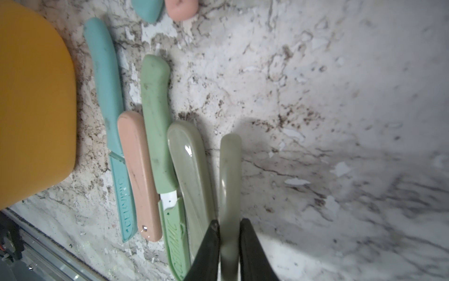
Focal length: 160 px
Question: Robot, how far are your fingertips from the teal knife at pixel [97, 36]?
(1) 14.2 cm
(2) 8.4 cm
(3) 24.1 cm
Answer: 1

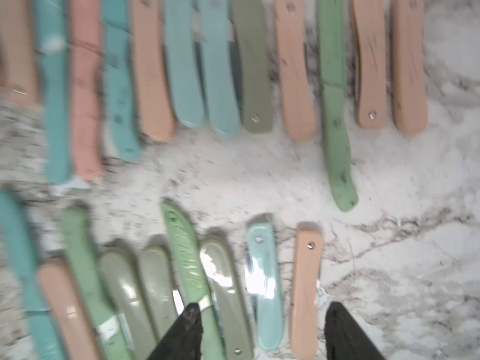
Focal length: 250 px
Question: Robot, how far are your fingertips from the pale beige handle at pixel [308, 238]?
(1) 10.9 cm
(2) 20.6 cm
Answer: 1

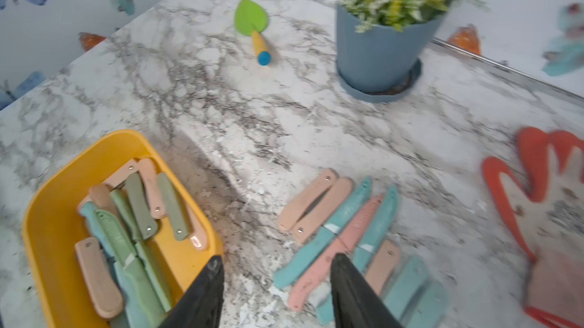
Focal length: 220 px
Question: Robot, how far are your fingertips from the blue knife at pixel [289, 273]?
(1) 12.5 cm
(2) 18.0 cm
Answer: 2

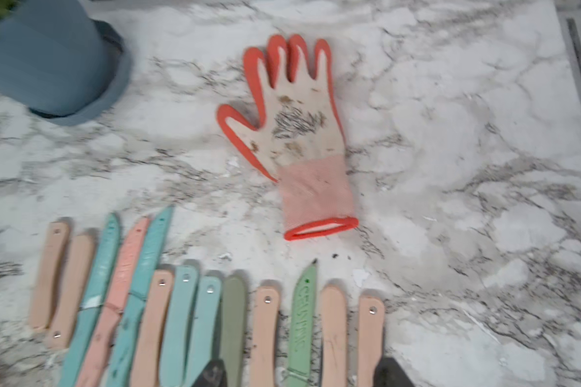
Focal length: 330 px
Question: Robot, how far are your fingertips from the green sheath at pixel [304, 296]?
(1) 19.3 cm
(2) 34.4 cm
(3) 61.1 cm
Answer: 1

